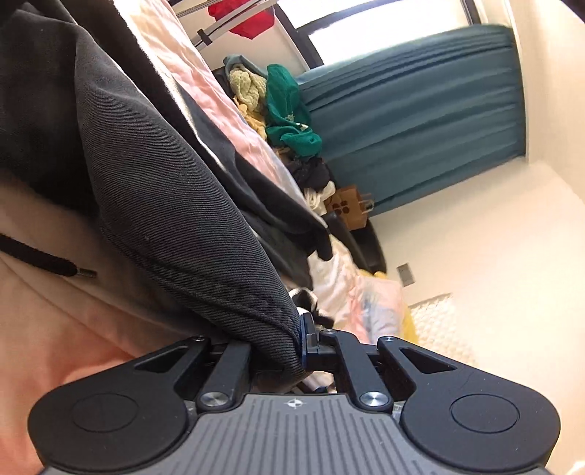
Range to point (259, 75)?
around 1.20 m
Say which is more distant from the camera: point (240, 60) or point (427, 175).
point (427, 175)
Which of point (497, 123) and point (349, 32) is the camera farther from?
point (497, 123)
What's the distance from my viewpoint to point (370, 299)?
around 1.13 m
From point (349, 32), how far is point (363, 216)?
around 1.27 m
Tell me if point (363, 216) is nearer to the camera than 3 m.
yes
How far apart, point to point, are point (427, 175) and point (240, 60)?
around 1.57 m
